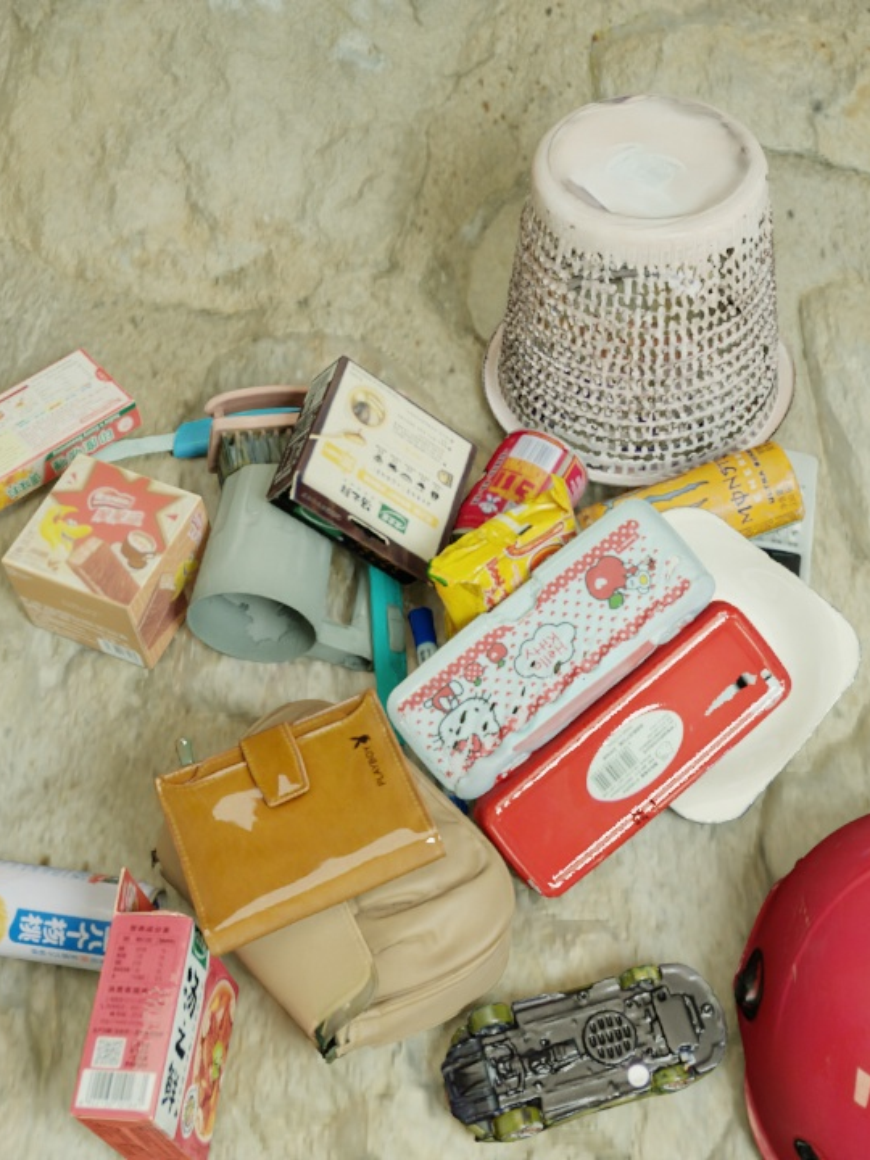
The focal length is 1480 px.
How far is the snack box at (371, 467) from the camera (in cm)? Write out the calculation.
Opposite edges: (294, 424), (453, 520)
Real size ≈ 11.8 cm
Size in the image = √((453 − 294)² + (520 − 424)²) = 186 px
Distance = focal length × real size ÷ size in the image = 1480 × 11.8 ÷ 186 = 93.9 cm
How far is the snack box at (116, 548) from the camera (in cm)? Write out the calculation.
Opposite edges: (9, 546), (184, 611)
Real size ≈ 12.1 cm
Size in the image = √((184 − 9)² + (611 − 546)²) = 187 px
Distance = focal length × real size ÷ size in the image = 1480 × 12.1 ÷ 187 = 95.8 cm
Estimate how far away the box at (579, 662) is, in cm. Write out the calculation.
Opposite edges: (452, 795), (711, 578)
Real size ≈ 19.7 cm
Size in the image = √((711 − 452)² + (795 − 578)²) = 338 px
Distance = focal length × real size ÷ size in the image = 1480 × 19.7 ÷ 338 = 86.3 cm
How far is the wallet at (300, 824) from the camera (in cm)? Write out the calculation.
Opposite edges: (180, 881), (414, 779)
Real size ≈ 13.6 cm
Size in the image = √((414 − 180)² + (881 − 779)²) = 255 px
Distance = focal length × real size ÷ size in the image = 1480 × 13.6 ÷ 255 = 78.9 cm
